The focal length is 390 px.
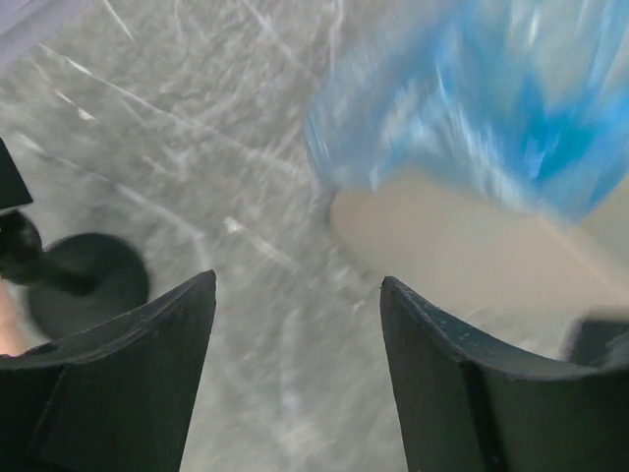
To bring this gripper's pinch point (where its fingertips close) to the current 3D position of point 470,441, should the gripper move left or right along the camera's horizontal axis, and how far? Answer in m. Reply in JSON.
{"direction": "right", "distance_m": 0.034}

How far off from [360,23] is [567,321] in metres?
0.480

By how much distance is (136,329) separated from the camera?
9.0 cm

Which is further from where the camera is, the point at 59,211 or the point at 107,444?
the point at 59,211

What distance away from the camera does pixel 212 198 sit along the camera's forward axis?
0.418m

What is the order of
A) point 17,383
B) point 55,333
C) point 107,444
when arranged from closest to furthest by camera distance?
point 17,383 → point 107,444 → point 55,333

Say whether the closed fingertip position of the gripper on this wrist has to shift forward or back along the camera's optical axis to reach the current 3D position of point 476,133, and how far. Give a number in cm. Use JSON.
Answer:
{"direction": "forward", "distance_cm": 3.8}

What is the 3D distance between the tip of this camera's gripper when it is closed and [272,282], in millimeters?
268

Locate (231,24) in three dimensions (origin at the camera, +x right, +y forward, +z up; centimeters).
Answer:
(-10.1, 47.4, 26.6)

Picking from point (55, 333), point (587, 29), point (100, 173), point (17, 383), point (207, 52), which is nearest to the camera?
point (17, 383)

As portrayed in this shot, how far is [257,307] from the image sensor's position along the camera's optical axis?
0.403m

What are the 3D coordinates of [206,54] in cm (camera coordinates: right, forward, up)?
(-12.7, 45.6, 22.0)

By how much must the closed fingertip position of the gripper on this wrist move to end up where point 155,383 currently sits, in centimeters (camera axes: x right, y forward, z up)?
(-3.3, -5.5, -1.8)

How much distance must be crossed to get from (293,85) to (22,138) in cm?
29.8

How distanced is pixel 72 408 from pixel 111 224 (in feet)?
1.205

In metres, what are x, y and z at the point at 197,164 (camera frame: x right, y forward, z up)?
(-0.128, 0.422, 0.081)

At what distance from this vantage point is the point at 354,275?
1.431ft

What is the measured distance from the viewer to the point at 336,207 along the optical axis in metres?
0.420

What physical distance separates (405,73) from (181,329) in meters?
0.168

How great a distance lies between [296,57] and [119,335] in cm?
47.1

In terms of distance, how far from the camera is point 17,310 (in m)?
0.345

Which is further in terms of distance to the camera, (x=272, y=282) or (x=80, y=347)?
(x=272, y=282)

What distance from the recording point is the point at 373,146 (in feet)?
0.687

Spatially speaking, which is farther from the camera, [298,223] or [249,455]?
[298,223]

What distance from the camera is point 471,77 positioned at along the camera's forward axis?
0.636ft

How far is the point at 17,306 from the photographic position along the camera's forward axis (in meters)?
0.345

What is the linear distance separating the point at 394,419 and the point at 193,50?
1.567 feet
